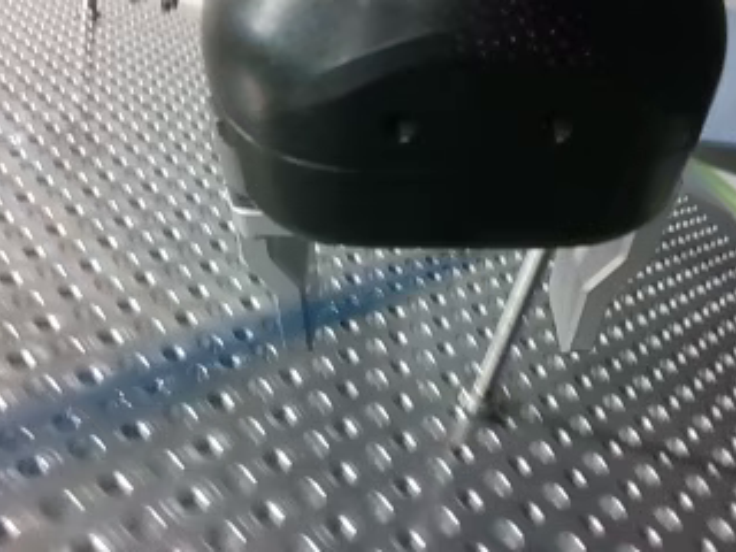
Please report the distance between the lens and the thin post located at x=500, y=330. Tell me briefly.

239 millimeters, roughly.

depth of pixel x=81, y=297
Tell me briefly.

It's roughly 247 millimeters from the lens.

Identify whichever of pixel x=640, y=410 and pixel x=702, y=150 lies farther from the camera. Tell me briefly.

Pixel x=702, y=150 is deeper.

